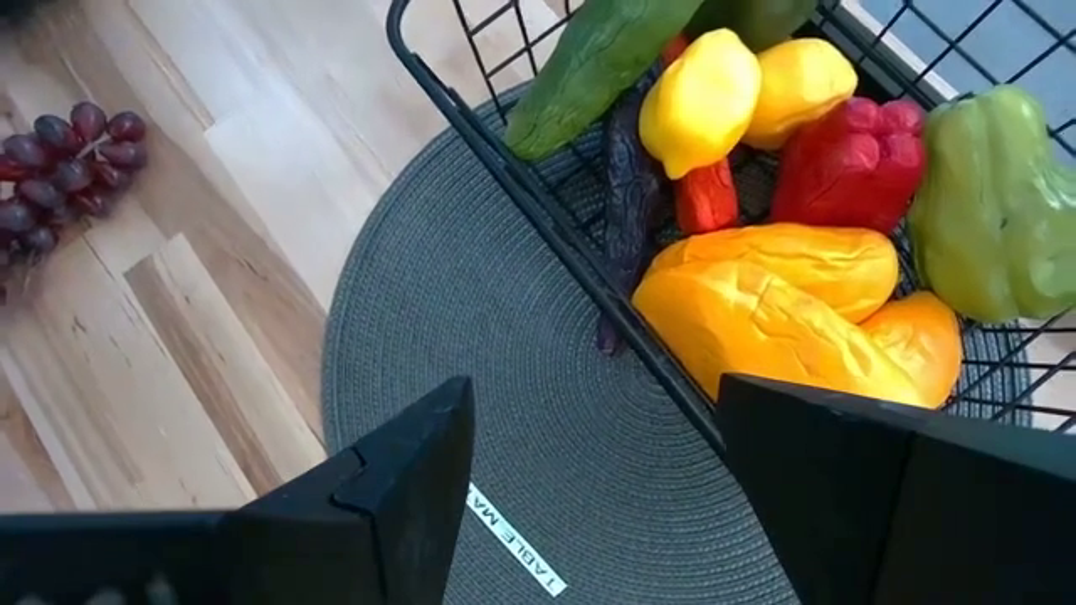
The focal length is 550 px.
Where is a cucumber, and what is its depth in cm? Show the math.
Position in the image: (617, 32)
Edge pixels: (563, 32), (622, 91)
Apparent size = √((622 − 563)² + (91 − 32)²) = 83 px
True size ≈ 4.0 cm
Distance from the camera = focal length × true size ÷ apparent size = 550 × 4.0 ÷ 83 = 26.5 cm
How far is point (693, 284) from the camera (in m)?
0.218
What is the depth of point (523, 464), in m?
0.290
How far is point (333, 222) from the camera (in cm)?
32.7
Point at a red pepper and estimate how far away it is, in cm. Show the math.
Position in the image: (853, 157)
Edge pixels: (782, 154), (924, 169)
Apparent size = √((924 − 782)² + (169 − 154)²) = 143 px
True size ≈ 6.4 cm
Distance from the camera = focal length × true size ÷ apparent size = 550 × 6.4 ÷ 143 = 24.6 cm
